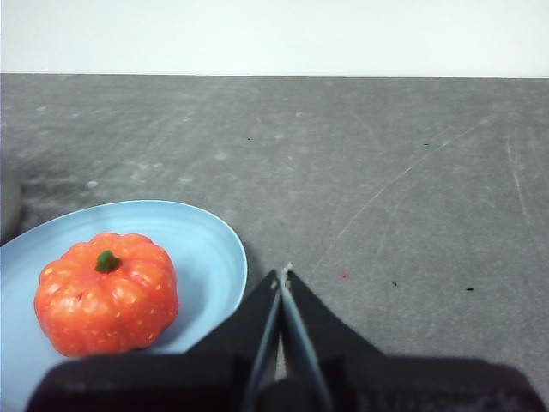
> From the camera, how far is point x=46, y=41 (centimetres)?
Approximately 76.8cm.
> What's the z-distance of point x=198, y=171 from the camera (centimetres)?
Depth: 43.8cm.
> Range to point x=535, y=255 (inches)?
12.0in from the camera.
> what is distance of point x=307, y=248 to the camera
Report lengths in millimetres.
The depth is 323mm.
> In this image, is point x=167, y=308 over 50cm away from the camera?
no
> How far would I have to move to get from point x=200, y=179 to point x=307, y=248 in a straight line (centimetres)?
I get 16.2cm.
